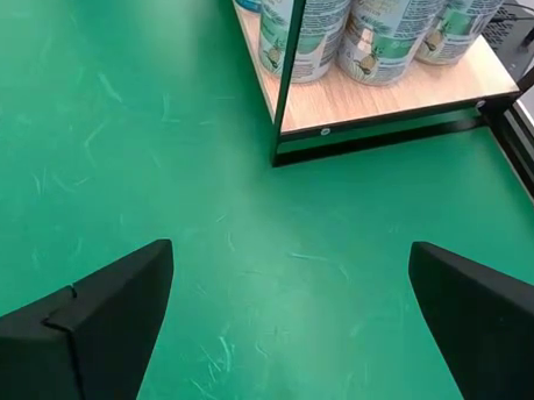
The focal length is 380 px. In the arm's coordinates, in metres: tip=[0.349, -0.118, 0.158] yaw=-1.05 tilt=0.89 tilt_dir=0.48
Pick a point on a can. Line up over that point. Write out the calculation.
Can: pixel (312, 70)
Where the gripper would land: (261, 344)
Offset right in the picture ≈ 0.032 m
Offset up in the picture ≈ 0.172 m
Picture right, in the arm's axes = (cos(yaw), sin(yaw)) = (cos(-1.05), sin(-1.05)) = (0.498, -0.867)
Picture up, in the arm's axes = (-sin(yaw), cos(yaw)) = (0.867, 0.498)
Move = offset right × picture right + offset up × picture up = 0.032 × (0.498, -0.867) + 0.172 × (0.867, 0.498) = (0.165, 0.058) m
New position = tip + move = (0.349, -0.118) + (0.165, 0.058) = (0.514, -0.060) m
Length of the move = √(0.165² + 0.058²) = 0.175 m
Lined up before the move (within 0.02 m)? 0.175 ≥ 0.02, so no
